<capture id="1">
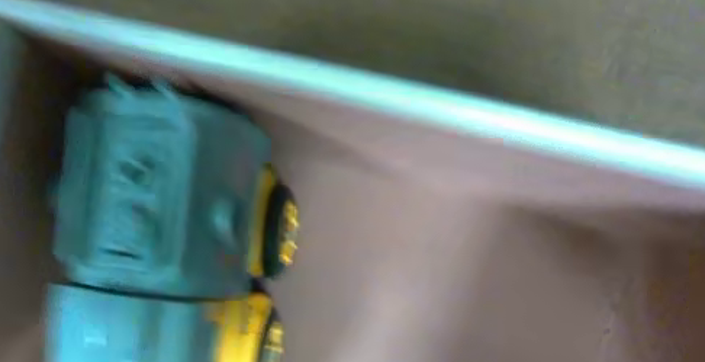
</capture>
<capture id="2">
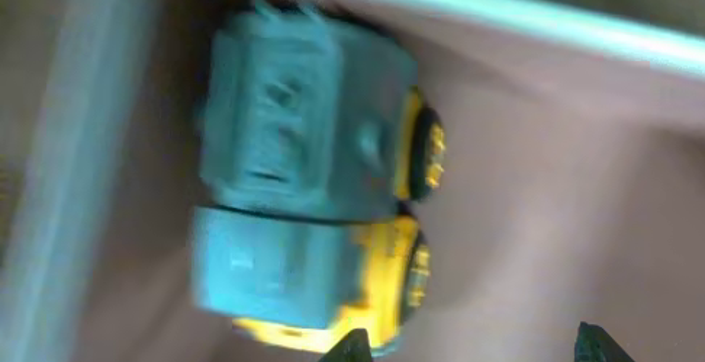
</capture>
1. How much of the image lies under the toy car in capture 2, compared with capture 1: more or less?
More.
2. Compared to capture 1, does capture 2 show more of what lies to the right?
No.
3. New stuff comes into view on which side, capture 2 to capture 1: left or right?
Right.
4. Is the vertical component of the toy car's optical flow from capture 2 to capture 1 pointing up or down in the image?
Down.
